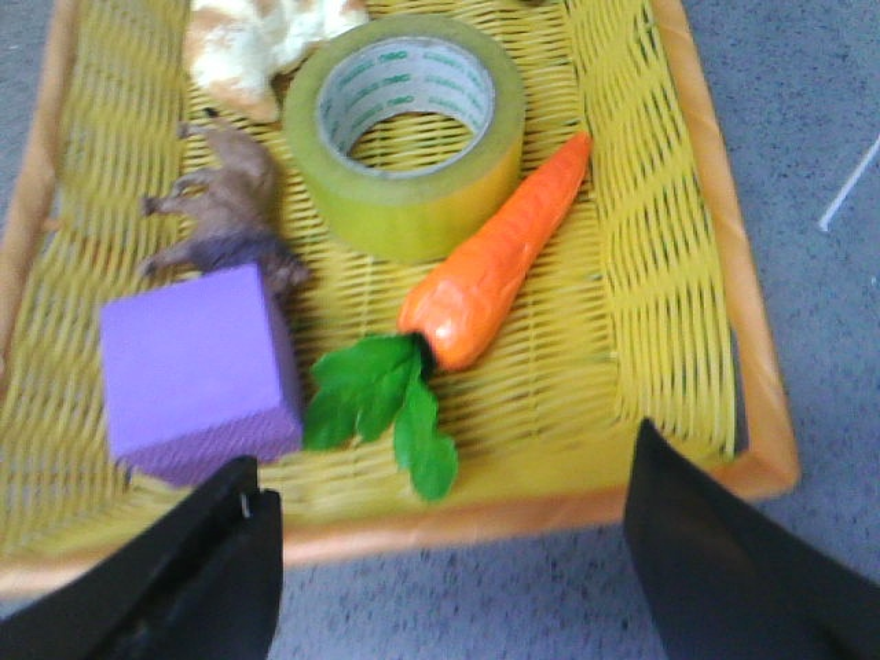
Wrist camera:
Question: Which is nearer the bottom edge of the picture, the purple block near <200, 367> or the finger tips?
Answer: The finger tips are closer to the bottom edge than the purple block near <200, 367>.

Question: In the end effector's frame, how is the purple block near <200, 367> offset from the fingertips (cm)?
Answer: Using the gripper's own axes, the move from the fingertips to the purple block near <200, 367> is 8.9 centimeters to the left, 3.3 centimeters down and 12.4 centimeters forward.

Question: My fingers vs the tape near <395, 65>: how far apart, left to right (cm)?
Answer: The lateral shift required before the jaws line up with the tape near <395, 65> is 2.5 centimeters to the left.

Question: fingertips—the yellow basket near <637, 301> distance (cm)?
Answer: Measured from the fingertips, the yellow basket near <637, 301> is 19.9 centimeters away.

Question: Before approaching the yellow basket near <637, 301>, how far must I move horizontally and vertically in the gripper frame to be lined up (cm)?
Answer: In the tool frame, pointing the fingers straight at the yellow basket near <637, 301> calls for a shift of 8.3 centimeters to the right and 2.7 centimeters down.

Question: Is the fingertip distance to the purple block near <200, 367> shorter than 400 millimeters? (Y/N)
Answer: Y.

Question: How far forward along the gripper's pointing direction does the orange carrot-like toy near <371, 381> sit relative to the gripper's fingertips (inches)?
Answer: Ignoring sideways offset, the orange carrot-like toy near <371, 381> is ahead of the fingertips along the gripper's axis by 6.1 inches.

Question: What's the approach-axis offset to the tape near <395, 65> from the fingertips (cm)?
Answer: Looking down the gripper's axis, the fingertips are behind the tape near <395, 65> by 26.4 centimeters.

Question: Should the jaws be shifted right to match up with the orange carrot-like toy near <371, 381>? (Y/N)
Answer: N.

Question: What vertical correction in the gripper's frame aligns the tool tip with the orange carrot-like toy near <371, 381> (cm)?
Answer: The gripper's vertical error to the orange carrot-like toy near <371, 381>, expressed in its own frame, is 5.4 centimeters down.

